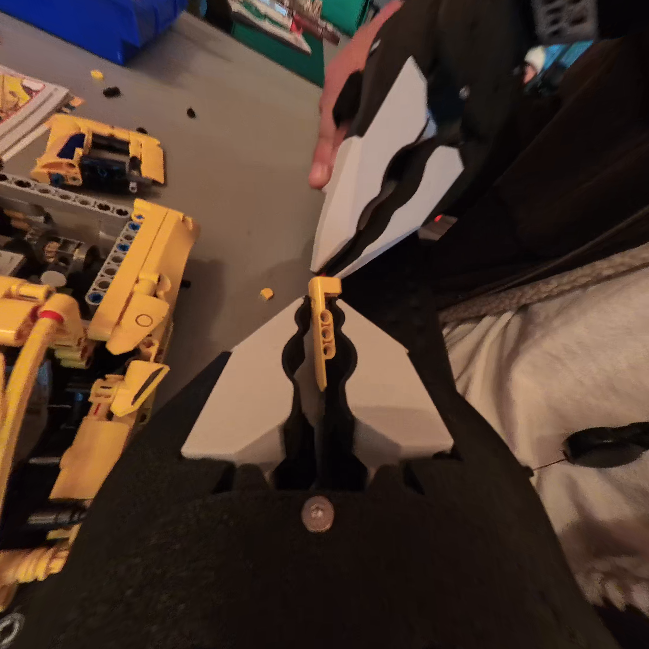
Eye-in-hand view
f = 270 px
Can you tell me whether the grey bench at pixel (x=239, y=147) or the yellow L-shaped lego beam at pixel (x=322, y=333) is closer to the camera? the yellow L-shaped lego beam
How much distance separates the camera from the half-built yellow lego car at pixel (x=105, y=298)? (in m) The depth is 0.12 meters.
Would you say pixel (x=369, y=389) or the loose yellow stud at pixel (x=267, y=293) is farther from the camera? The loose yellow stud at pixel (x=267, y=293) is further.
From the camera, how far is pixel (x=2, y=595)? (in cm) It's about 7 centimeters away.
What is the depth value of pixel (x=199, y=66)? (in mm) It's roughly 370 millimeters from the lens.
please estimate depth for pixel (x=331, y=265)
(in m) I'd say 0.15 meters.
